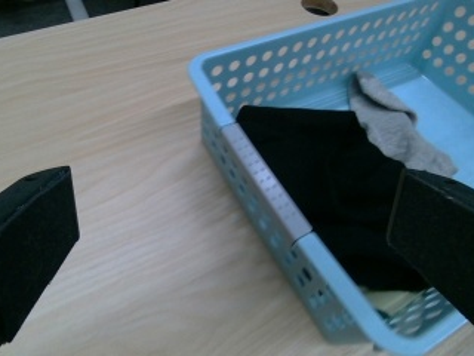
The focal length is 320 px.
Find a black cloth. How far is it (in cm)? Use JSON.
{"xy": [335, 174], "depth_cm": 22.5}
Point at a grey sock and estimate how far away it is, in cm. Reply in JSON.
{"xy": [387, 119], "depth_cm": 29.3}
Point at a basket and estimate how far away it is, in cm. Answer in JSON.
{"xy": [421, 40], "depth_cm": 34.3}
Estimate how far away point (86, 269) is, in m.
0.23
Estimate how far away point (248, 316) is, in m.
0.22
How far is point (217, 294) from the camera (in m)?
0.22
